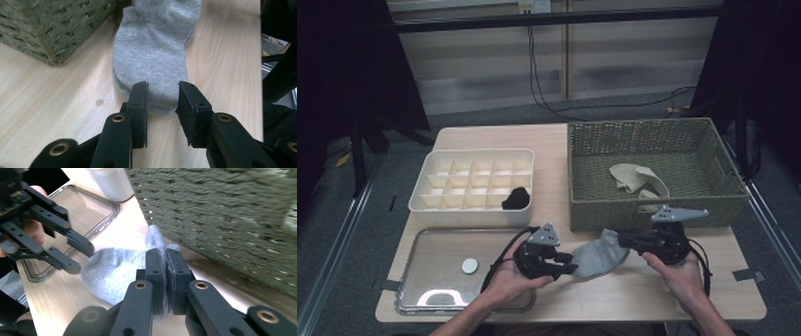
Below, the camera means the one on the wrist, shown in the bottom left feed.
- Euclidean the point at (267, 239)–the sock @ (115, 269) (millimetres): 151
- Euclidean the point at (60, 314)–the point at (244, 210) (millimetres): 228
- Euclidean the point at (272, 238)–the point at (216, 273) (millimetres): 69
